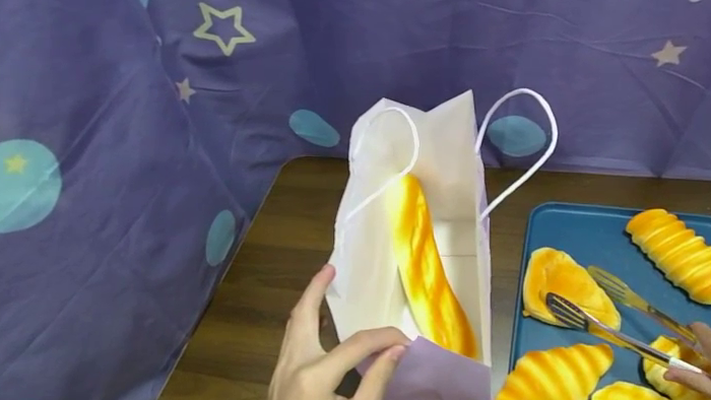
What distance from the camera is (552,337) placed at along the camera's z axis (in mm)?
535

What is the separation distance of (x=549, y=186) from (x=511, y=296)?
235mm

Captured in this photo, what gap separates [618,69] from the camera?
21.87 inches

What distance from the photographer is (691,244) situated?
538 mm

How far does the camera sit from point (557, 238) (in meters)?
0.62

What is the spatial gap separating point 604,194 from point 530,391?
37.3 cm

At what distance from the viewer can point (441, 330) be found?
54.7 cm

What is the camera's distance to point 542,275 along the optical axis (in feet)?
1.84

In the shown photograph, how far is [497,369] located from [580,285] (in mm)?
146

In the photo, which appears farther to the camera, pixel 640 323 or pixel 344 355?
pixel 640 323

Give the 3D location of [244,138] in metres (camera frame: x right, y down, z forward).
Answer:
(-0.165, -0.103, 0.767)

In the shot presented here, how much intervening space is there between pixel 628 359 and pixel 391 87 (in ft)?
1.60

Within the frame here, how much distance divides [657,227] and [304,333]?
0.49 meters

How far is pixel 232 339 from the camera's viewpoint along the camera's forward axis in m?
0.64

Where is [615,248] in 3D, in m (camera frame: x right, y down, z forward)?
(0.346, 0.070, 0.594)

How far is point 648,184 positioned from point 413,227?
390mm

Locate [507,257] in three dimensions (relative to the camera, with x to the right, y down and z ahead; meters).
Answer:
(0.206, 0.086, 0.621)

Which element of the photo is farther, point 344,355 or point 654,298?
point 654,298

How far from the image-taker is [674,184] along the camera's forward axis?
0.67m

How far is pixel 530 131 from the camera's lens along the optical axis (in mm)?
651
